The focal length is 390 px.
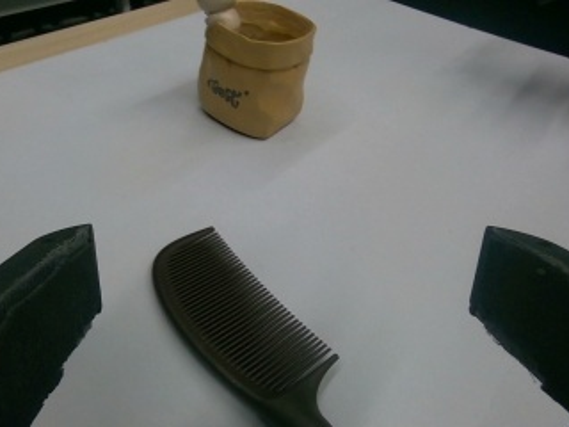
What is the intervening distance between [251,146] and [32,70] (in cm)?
21.7

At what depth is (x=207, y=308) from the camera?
19.3 cm

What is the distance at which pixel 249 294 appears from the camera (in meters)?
0.208

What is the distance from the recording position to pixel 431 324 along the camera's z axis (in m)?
0.217

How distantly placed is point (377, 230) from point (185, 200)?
0.127 metres

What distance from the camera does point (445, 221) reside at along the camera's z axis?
0.903ft

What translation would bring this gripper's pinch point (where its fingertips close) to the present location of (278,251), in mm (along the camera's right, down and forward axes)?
(-4, 16, 119)

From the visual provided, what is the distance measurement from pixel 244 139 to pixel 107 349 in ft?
0.603

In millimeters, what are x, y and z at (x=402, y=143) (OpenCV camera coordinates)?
(98, -59, 332)

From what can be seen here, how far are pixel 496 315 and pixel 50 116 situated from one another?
31.8 cm

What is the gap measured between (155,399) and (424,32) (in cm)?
52.1

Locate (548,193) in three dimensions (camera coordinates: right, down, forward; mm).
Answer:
(204, -16, 317)

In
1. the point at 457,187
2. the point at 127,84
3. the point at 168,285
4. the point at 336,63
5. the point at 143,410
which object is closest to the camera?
the point at 143,410

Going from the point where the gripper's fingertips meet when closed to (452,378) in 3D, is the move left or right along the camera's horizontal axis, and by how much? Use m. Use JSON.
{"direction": "right", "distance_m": 0.083}

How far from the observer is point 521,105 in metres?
0.411

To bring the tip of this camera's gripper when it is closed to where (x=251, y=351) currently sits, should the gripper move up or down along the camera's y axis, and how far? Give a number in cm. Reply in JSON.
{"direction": "down", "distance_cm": 5.8}

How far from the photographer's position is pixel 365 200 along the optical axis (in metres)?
0.277

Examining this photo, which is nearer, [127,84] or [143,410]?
[143,410]

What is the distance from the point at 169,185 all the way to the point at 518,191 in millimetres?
263

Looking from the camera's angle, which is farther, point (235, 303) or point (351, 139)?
point (351, 139)

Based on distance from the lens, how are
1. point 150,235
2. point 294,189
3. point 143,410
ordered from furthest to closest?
point 294,189
point 150,235
point 143,410

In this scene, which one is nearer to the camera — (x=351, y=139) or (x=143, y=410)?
(x=143, y=410)

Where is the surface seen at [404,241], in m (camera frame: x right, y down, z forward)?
(0.076, 0.018, 0.256)

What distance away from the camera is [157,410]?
6.40 inches

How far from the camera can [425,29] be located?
51.6 centimetres

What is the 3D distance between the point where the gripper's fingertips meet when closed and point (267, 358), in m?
0.093

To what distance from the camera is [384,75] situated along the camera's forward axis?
1.358ft
